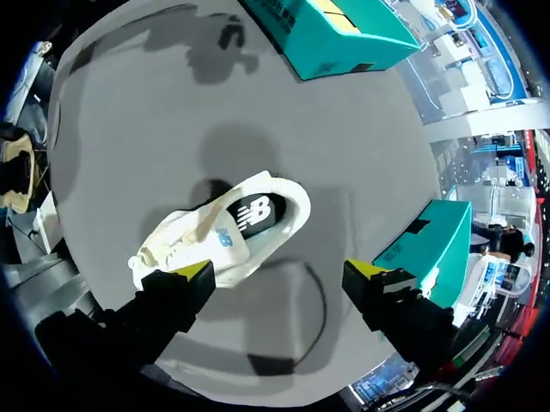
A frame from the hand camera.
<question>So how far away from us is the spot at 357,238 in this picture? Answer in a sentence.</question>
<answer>Along the camera's viewing axis, the spot at 357,238 is 333 millimeters out.</answer>
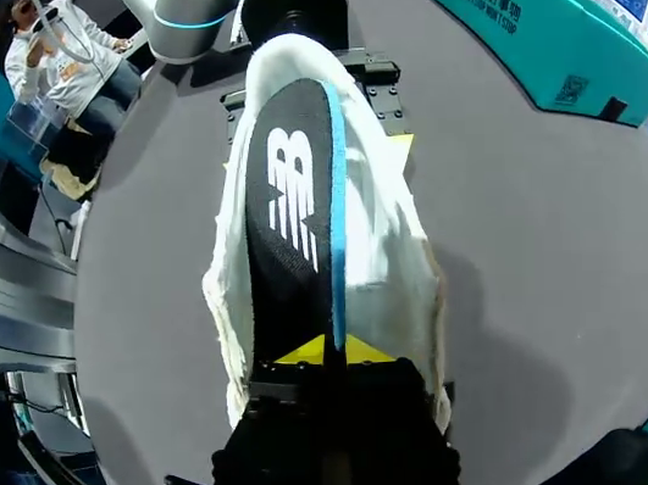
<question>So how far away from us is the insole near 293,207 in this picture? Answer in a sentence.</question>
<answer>Along the camera's viewing axis, the insole near 293,207 is 96 millimeters out.</answer>
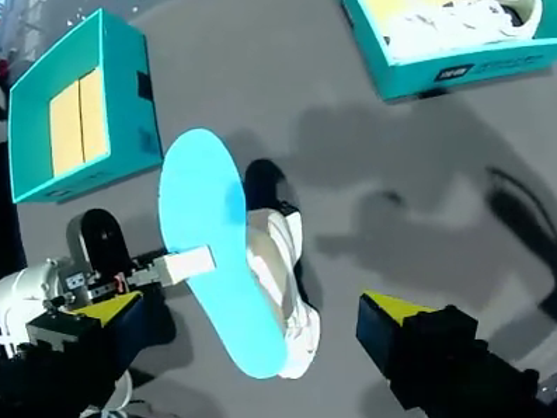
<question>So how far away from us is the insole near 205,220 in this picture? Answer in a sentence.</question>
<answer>Along the camera's viewing axis, the insole near 205,220 is 265 millimeters out.</answer>
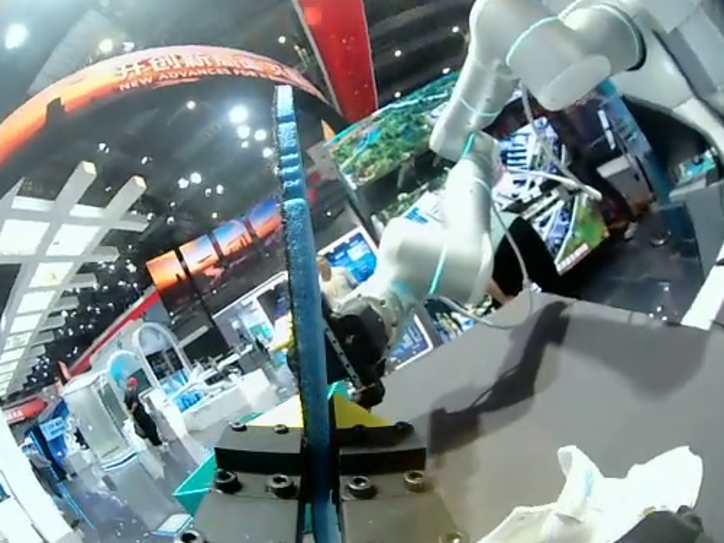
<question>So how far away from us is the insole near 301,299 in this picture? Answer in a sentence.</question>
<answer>Along the camera's viewing axis, the insole near 301,299 is 79 millimeters out.</answer>
